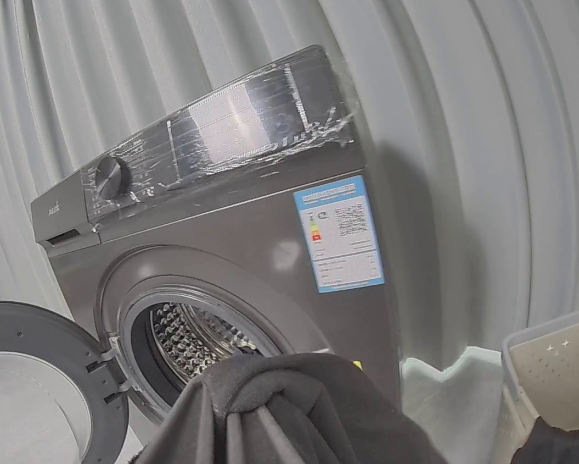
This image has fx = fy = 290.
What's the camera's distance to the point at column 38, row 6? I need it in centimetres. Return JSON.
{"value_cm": 77.7}
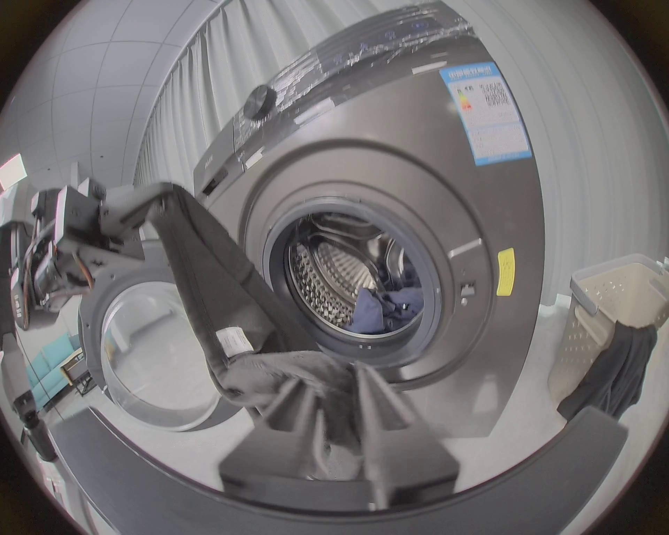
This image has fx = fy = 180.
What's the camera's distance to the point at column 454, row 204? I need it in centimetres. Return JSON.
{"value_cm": 16.5}
